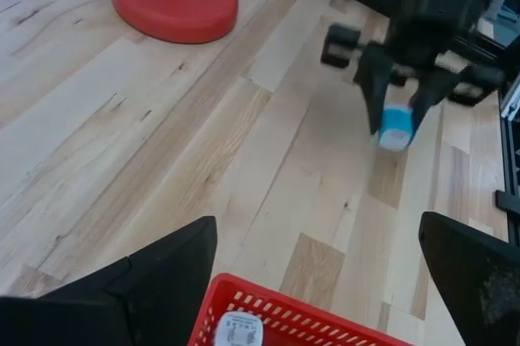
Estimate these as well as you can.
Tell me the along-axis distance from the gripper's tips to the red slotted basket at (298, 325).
0.08 metres
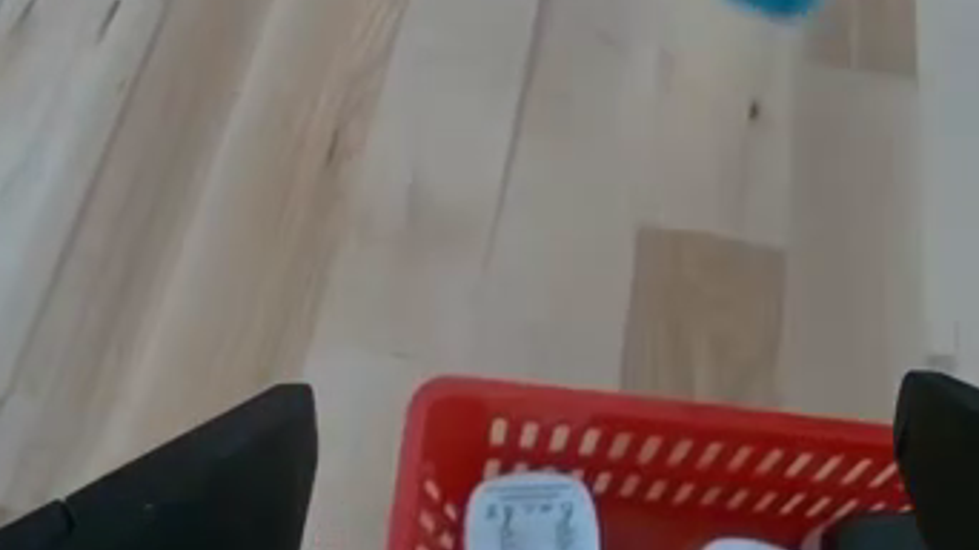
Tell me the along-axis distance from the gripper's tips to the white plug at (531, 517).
0.08 metres
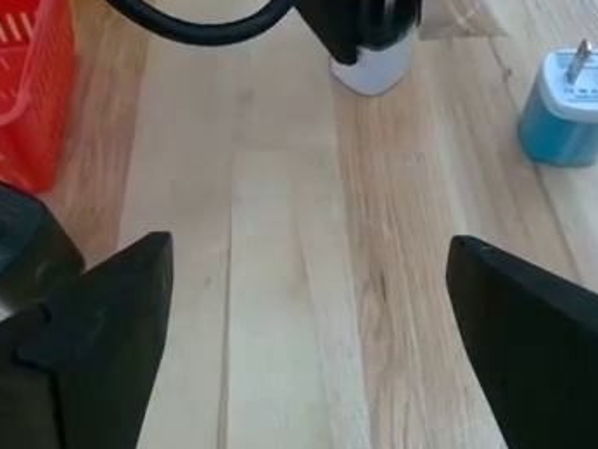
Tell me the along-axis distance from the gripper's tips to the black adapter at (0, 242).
0.06 metres
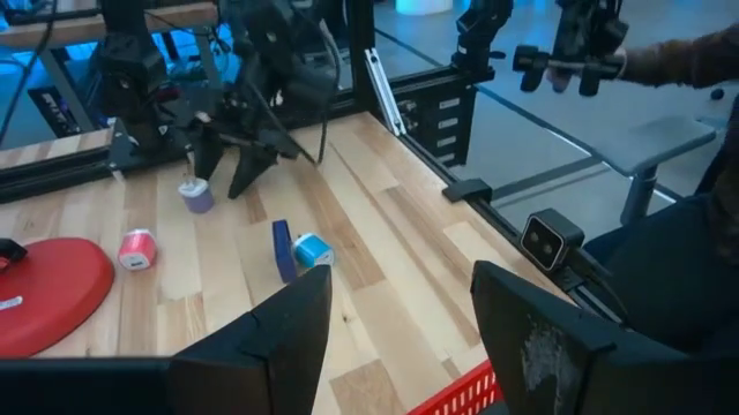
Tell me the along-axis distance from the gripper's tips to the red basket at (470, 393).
0.09 metres
